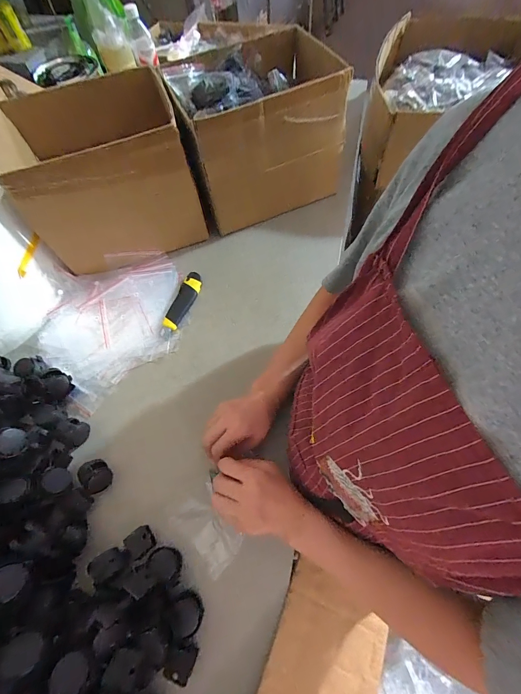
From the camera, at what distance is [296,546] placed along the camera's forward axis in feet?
1.247

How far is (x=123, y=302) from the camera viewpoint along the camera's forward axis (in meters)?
0.649

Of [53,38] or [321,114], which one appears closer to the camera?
[321,114]

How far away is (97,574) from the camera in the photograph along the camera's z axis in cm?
40.9

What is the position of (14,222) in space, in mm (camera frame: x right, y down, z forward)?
(-449, -228, 564)

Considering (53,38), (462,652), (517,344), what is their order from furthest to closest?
1. (53,38)
2. (462,652)
3. (517,344)

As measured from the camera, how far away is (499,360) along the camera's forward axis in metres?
0.178

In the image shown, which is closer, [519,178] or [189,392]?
[519,178]

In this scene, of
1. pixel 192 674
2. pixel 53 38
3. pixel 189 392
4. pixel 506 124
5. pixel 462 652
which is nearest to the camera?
pixel 506 124

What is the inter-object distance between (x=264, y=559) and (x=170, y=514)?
15.6 centimetres

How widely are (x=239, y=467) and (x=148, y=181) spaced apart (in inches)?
20.33

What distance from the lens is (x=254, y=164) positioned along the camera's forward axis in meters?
0.609

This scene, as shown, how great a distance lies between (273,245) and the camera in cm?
71.0

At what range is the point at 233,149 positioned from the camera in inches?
22.38

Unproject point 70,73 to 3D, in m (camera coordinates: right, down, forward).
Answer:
(-0.585, -0.844, 0.954)

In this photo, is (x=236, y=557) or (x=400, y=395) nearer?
(x=400, y=395)

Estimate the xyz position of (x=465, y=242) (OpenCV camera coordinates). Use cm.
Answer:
(13.7, -7.0, 20.7)

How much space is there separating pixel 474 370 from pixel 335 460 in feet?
0.490

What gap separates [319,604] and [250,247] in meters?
0.667

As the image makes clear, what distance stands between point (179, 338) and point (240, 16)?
194.8 cm

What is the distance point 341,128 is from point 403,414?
25.50 inches

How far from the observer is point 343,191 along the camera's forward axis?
0.758 m

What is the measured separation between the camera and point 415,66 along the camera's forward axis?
0.794m
